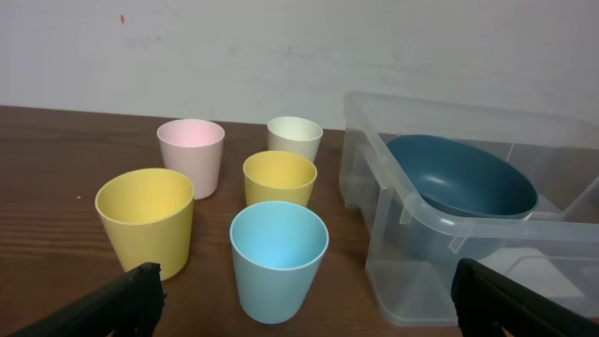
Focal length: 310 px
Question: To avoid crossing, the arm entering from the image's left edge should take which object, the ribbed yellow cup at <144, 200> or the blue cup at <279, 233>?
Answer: the ribbed yellow cup

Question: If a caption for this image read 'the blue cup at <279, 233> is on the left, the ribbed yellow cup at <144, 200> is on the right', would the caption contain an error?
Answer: yes

